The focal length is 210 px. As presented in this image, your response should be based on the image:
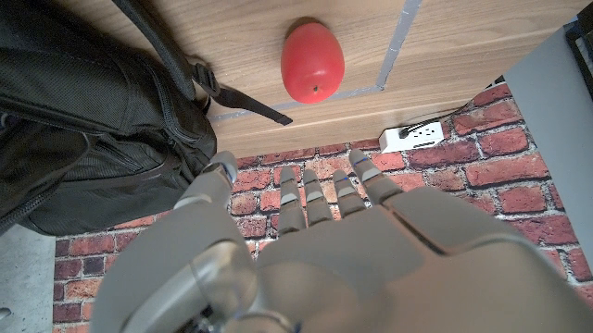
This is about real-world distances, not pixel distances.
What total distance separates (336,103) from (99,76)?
1.140 feet

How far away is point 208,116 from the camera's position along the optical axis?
0.409 meters

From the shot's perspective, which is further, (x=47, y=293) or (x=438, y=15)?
(x=47, y=293)

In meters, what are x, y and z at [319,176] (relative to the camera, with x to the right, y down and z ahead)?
(0.082, 0.013, 0.619)

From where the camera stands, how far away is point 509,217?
19.44 inches

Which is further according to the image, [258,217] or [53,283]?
[53,283]

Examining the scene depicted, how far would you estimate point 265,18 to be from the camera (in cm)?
22.4

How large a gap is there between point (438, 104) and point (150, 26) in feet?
1.696

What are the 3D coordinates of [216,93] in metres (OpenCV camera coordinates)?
(-0.100, -0.095, 0.274)

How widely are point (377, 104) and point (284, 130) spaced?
0.705 ft

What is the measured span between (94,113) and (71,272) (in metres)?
0.920

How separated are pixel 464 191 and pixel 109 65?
722mm

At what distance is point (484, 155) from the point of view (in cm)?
53.6

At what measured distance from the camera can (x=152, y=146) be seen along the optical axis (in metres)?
0.309

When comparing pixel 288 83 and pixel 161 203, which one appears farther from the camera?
pixel 161 203

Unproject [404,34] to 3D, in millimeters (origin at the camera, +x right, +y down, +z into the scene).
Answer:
(143, -160, 263)

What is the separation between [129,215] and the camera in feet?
1.332

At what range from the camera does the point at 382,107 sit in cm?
44.3

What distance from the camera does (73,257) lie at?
2.509ft

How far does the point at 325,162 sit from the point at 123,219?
1.641ft

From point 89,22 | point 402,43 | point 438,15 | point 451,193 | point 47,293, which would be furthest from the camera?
point 47,293

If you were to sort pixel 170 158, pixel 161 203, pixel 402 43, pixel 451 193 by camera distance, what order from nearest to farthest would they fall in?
pixel 402 43 < pixel 170 158 < pixel 161 203 < pixel 451 193

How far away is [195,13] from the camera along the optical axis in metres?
0.213
